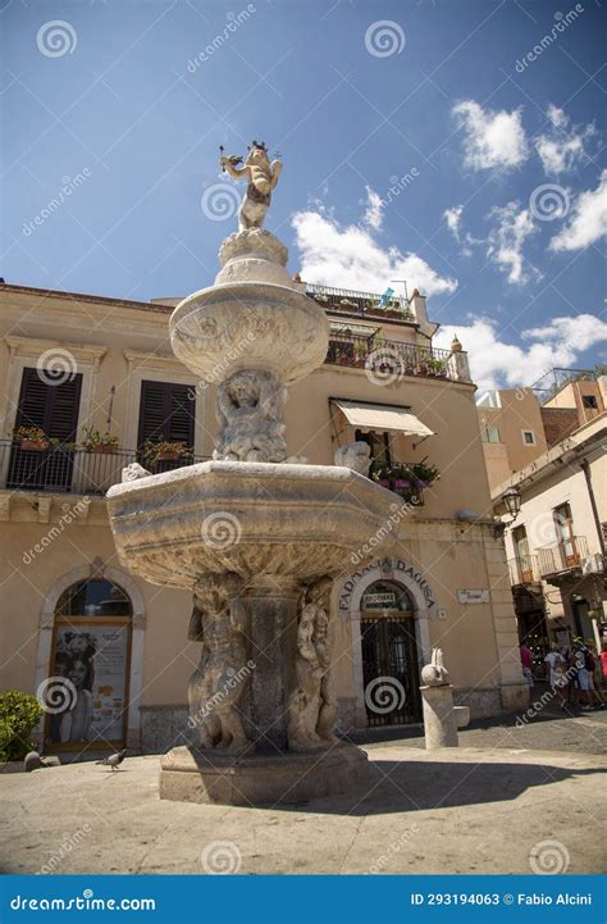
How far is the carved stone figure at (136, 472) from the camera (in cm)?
448.0
